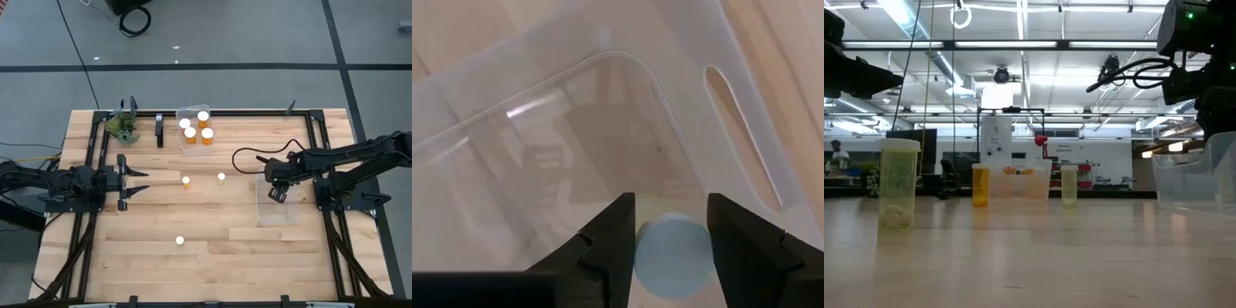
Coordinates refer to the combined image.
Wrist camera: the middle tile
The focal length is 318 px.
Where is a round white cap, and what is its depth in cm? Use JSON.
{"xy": [672, 257], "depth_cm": 9.7}
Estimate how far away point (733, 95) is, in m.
0.17
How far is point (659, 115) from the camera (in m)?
0.17
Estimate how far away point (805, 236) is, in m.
0.18
